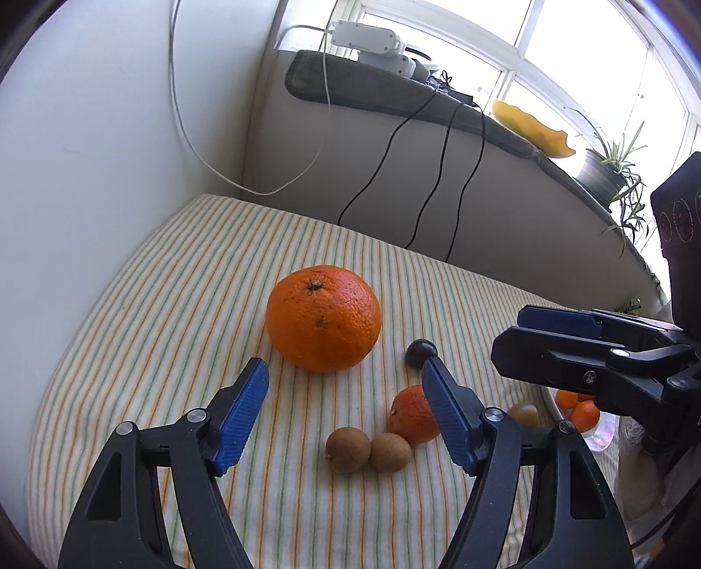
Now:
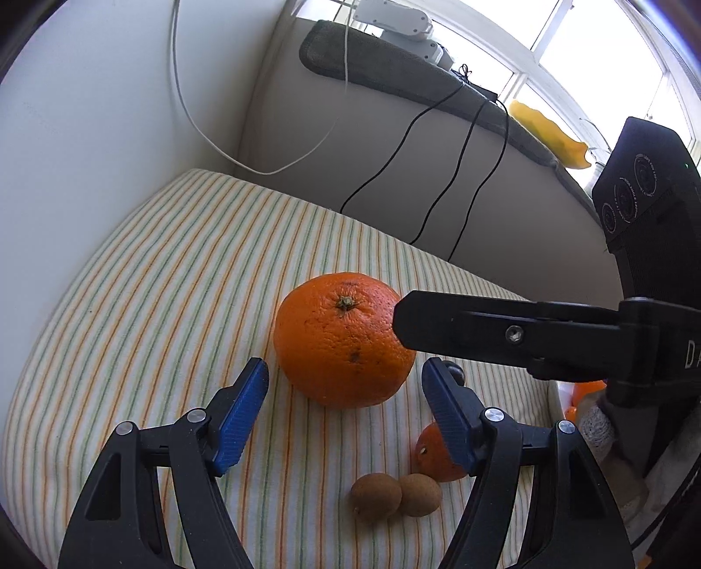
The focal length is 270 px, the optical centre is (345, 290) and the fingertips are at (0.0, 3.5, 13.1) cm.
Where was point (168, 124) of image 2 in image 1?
[176, 158]
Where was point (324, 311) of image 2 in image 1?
[298, 291]
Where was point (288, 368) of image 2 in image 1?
[277, 343]
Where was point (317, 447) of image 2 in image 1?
[301, 404]
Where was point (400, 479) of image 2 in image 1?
[375, 436]
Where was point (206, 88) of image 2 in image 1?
[205, 125]
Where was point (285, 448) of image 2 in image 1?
[273, 405]
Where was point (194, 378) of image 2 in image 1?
[205, 355]
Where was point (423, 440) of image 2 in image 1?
[395, 404]
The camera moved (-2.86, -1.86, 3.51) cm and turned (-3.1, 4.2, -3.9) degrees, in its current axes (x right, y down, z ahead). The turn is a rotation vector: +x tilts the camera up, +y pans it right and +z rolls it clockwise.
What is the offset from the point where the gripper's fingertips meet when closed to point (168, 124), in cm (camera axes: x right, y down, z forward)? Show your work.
Same point in image 1: (176, 158)
Lens distortion: too large to triangulate
Depth ~ 15.4 cm
Right of the camera ~ -14.5 cm
Down from the camera ~ -13.6 cm
From the fingertips = (right, down, depth) - fingertips = (-14.5, -13.6, 15.4) - (0.0, 3.5, 13.1) = (-14.5, -17.1, 2.3) cm
Between the fingers? no
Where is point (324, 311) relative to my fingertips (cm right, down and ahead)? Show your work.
Same point in image 1: (298, 291)
Lens distortion: small
Without the rotation = (298, 291) rotated by (3.1, -4.2, 3.9) degrees = (278, 272)
Disparity in x = 278 - 324 = -46 px
Pixels from centre = 278 - 345 = -67 px
Depth = (focal length * move right - pixels from centre * move ahead) / disparity = (270 * (-2.86) - (-67) * 3.51) / (-46) = (-772.2 - (-235.17)) / (-46) = -537.03 / (-46) = 11.7 cm
Right of the camera = (x - centre x) * depth / focal length = (324 - 345) * 11.7 / 270 = -0.9 cm
Down from the camera = (y - centre y) * depth / focal length = (311 - 290) * 11.7 / 270 = 0.9 cm
From the fingertips = (right, down, depth) - fingertips = (-0.9, 0.9, 11.7) - (0.0, 3.5, 13.1) = (-0.9, -2.6, -1.4) cm
Between the fingers? no
